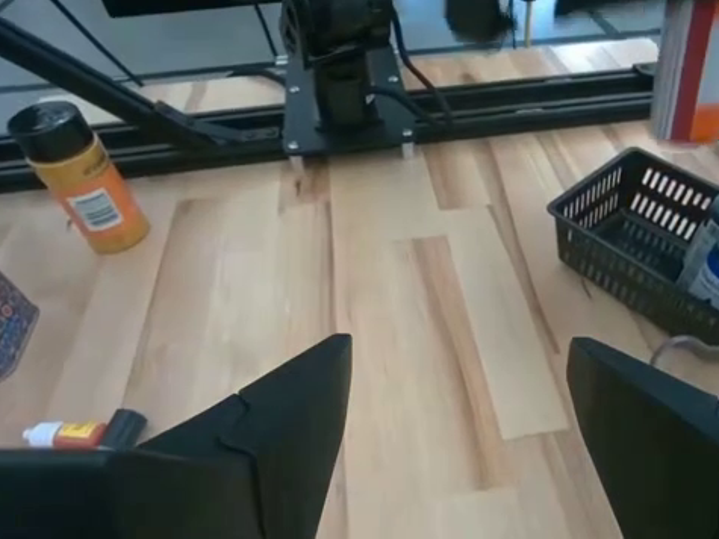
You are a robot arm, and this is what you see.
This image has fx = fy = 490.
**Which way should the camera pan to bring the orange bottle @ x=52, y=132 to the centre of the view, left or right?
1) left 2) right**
1)

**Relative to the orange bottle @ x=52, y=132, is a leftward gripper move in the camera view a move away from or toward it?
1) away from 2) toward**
2)

